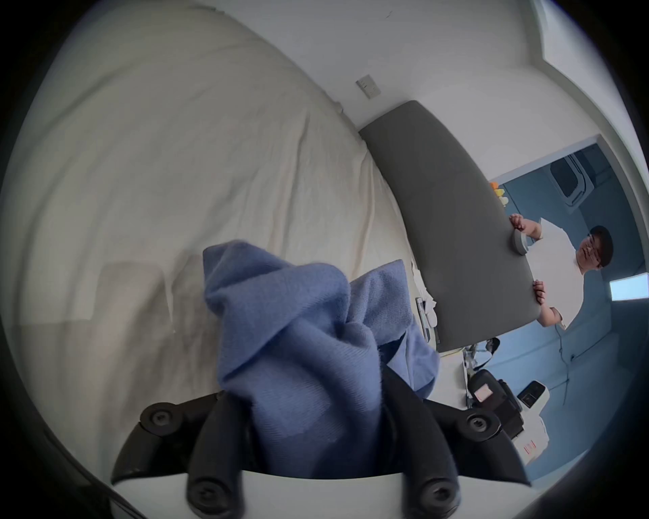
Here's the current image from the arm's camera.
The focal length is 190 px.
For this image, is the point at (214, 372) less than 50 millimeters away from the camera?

No.

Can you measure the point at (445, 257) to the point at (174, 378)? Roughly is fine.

90 centimeters.

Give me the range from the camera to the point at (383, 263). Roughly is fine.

45 centimeters.

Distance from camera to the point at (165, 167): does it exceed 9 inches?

No.

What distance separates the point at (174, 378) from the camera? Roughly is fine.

8 centimeters.

